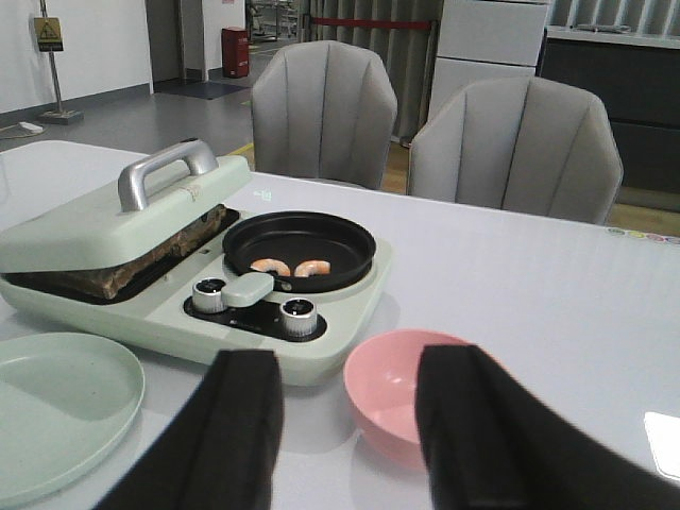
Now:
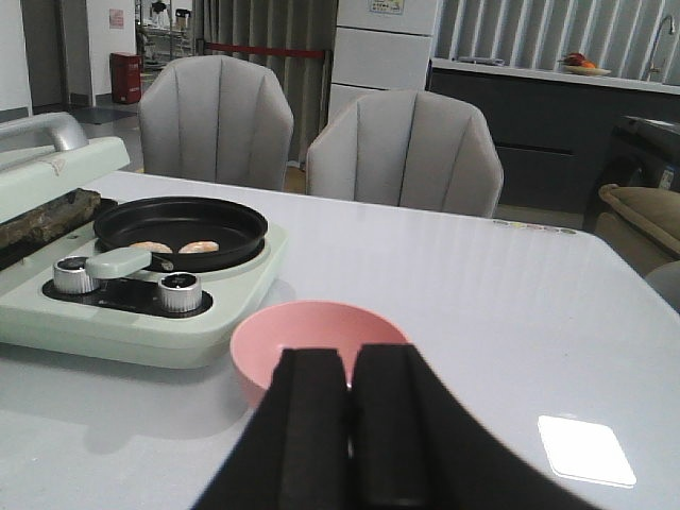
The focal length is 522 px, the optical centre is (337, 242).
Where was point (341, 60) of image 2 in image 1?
[448, 32]
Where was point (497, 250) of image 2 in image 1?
[611, 265]
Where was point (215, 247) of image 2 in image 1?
[327, 267]
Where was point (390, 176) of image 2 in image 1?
[496, 168]
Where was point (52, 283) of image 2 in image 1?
[191, 301]
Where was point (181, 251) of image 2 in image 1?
[297, 271]
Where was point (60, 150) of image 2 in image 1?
[195, 174]
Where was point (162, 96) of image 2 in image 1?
[272, 83]
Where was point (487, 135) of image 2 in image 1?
[606, 126]
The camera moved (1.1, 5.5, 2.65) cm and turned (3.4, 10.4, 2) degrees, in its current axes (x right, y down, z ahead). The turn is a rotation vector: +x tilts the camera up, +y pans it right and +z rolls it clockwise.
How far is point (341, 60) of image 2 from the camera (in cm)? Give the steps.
Same point in image 1: (448, 32)
Lens distortion: small
Without the rotation = (448, 32) rotated by (-3.4, -10.4, -2) degrees = (344, 69)
Shift in y = 69 - 60 = 9 px, too small to triangulate
Depth ~ 316.7 cm
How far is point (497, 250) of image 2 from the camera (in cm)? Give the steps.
Same point in image 1: (611, 265)
Lens distortion: small
Without the rotation = (611, 265) rotated by (-3.4, -10.4, -2) degrees = (501, 286)
Shift in y = 286 - 250 = 36 px
Pixels from centre = 286 - 242 = 44 px
Depth = (focal length * move down - pixels from centre * move ahead) / shift = (522 * 5.5 - 44 * 2.65) / 36 = (2871 - 116.6) / 36 = 2754.4 / 36 = 76.5 cm
